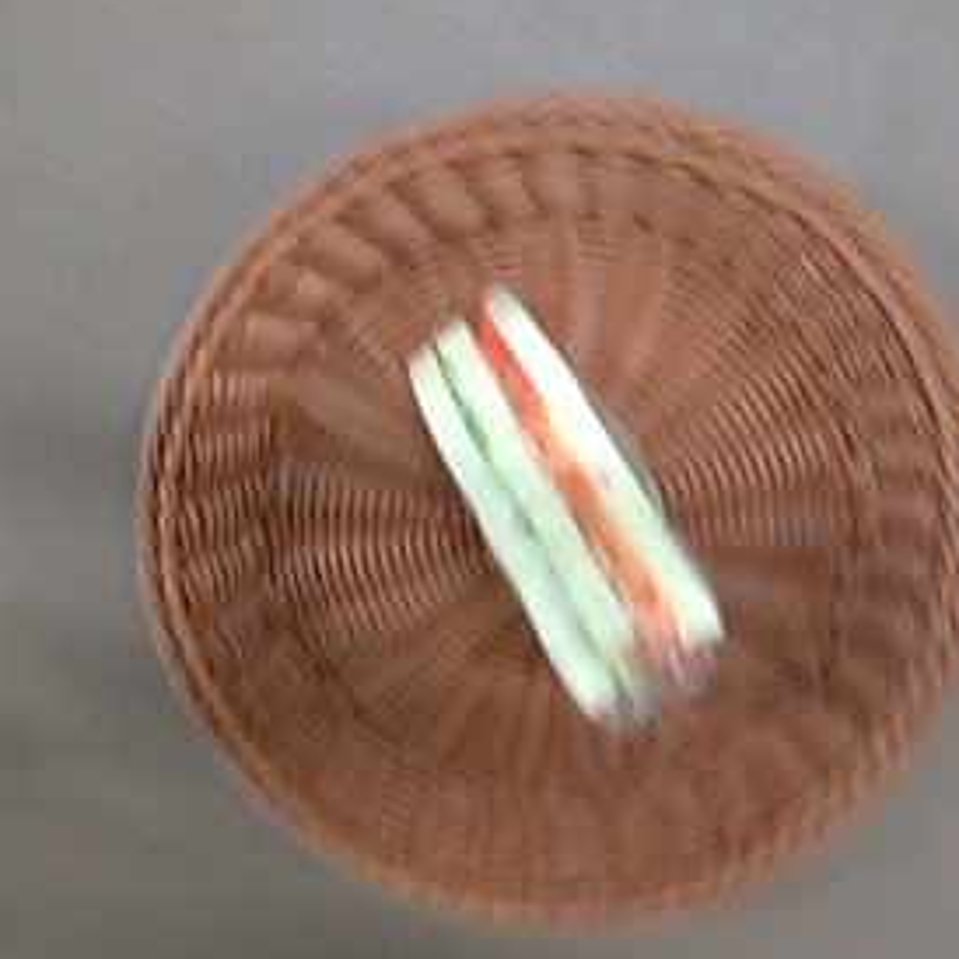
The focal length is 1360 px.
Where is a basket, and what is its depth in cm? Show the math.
Location: (271, 656)
Endpoints: (272, 803), (864, 211)
Size in pixels = √((864 - 272)² + (803 - 211)²) = 837 px
Physical size ≈ 28.8 cm
Depth = focal length × physical size / size in pixels = 1360 × 28.8 / 837 = 46.8 cm
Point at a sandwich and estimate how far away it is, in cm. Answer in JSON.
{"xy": [565, 509], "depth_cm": 42.1}
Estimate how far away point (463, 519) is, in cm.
50.2
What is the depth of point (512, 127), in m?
0.430
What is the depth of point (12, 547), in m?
0.521
